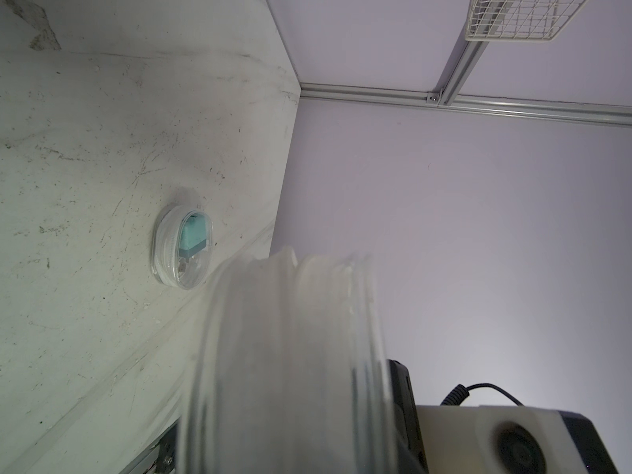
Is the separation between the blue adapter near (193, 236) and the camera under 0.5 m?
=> yes
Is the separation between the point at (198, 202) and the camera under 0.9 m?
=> yes
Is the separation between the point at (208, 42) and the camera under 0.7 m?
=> yes
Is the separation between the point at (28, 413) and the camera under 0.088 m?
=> no
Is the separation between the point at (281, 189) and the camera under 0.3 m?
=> no
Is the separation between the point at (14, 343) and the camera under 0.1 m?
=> no
